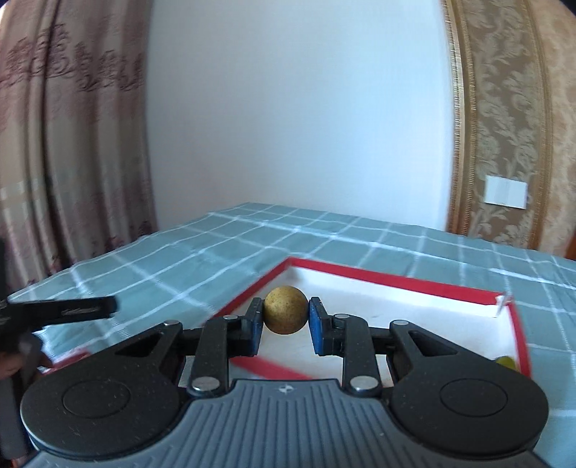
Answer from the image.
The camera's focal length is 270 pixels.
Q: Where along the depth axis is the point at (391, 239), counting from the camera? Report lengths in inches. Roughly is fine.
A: about 21 in
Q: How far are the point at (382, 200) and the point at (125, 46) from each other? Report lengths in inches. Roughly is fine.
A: about 50 in
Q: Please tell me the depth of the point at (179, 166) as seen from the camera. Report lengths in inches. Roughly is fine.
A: about 42 in
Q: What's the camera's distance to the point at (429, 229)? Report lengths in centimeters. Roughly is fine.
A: about 59 cm
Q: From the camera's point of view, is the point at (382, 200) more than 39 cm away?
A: yes
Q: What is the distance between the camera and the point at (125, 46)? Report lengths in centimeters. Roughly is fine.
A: about 80 cm
